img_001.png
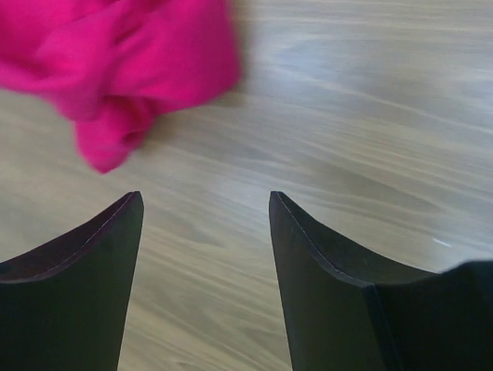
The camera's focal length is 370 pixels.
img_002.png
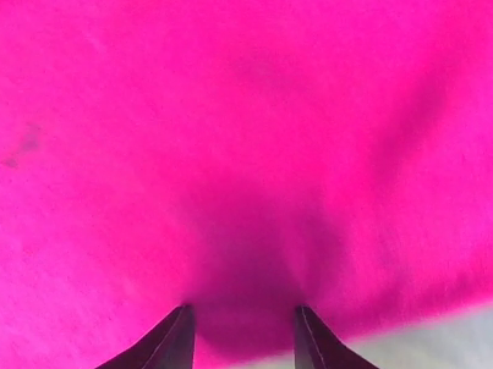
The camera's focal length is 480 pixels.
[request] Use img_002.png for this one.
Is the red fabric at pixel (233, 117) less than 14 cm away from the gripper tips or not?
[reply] yes
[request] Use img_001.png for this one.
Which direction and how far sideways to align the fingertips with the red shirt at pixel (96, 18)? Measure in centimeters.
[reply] Around 6 cm left.
